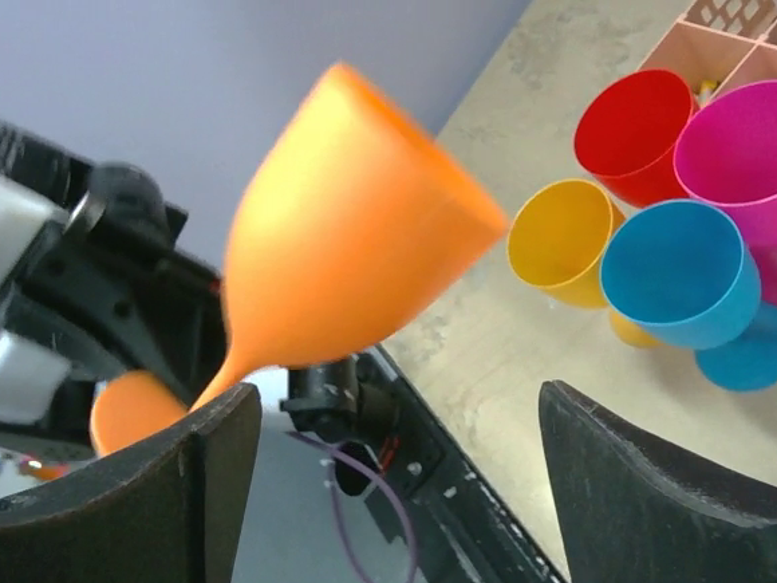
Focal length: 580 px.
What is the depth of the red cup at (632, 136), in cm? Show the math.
Real size: about 9.1 cm
Opposite edges: (626, 203), (640, 70)
Size in the image = sqrt((640 - 626)^2 + (203 - 70)^2) = 134 px
Distance from the camera = focal length * real size / size in the image = 580 * 9.1 / 134 = 39.4 cm
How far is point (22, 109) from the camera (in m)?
0.605
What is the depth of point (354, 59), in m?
0.732
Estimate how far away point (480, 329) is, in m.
0.644
